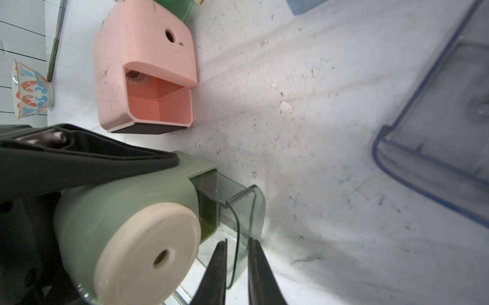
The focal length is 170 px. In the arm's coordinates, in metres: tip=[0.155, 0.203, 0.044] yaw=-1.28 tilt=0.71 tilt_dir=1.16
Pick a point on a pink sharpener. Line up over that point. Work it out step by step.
Pink sharpener: at (143, 43)
Going straight down, the gripper lands at: (259, 230)
Offset right in the picture ≈ -0.057 m
Offset up in the picture ≈ 0.113 m
Picture right, in the arm's axes = (cos(yaw), sin(yaw)) = (cos(-1.28), sin(-1.28)) = (0.287, -0.958)
Picture up, in the arm's axes = (-sin(yaw), cos(yaw)) = (0.958, 0.287)
Move = offset right * picture right + offset up * picture up = -0.057 * (0.287, -0.958) + 0.113 * (0.958, 0.287) = (0.092, 0.087) m
New position = tip + move = (0.155, 0.203) + (0.092, 0.087) = (0.247, 0.290) m
Distance to move = sqrt(0.092^2 + 0.087^2) = 0.127 m
Lined up already (within 0.02 m)? 0.127 >= 0.02, so no
